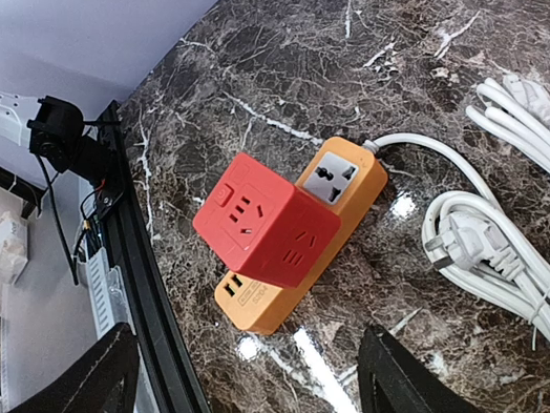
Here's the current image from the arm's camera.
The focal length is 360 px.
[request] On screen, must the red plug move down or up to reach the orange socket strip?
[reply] Down.
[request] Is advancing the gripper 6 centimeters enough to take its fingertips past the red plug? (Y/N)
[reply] N.
